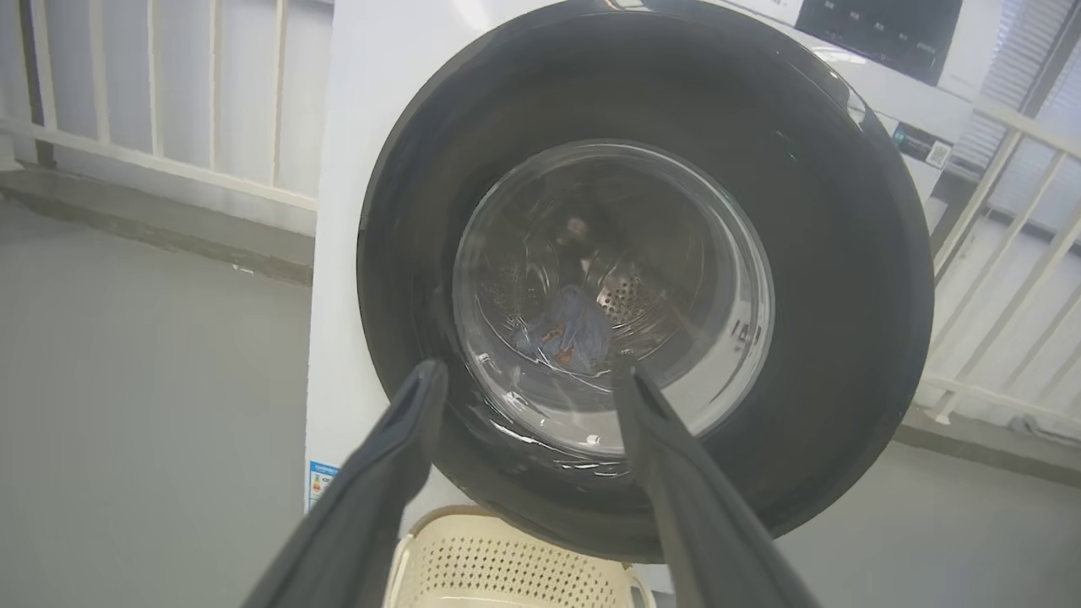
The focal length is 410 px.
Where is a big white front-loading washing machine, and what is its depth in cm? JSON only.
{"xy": [621, 187], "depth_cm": 38.6}
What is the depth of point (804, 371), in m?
0.311
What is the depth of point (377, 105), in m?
0.350
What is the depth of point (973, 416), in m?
1.244
